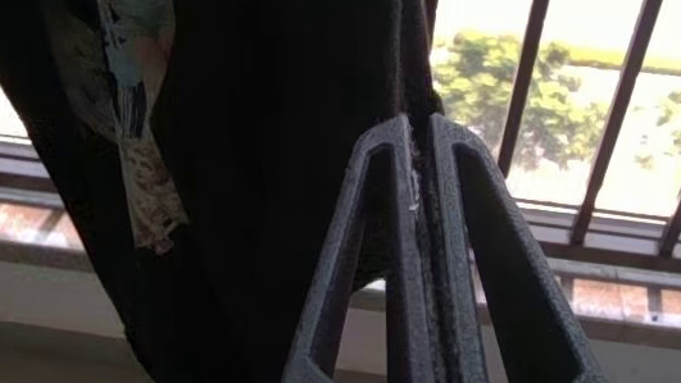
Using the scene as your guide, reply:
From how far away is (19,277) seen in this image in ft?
4.226

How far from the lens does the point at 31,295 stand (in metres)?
1.315

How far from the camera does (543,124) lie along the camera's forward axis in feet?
3.710

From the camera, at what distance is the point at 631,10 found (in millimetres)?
996

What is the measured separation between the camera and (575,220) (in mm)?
1189

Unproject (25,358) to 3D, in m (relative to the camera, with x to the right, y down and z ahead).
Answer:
(-0.535, 0.281, 1.410)

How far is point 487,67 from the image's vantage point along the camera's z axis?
42.32 inches

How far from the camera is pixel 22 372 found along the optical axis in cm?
139.1

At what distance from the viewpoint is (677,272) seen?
120.3cm

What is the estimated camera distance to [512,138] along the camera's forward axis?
1113 millimetres
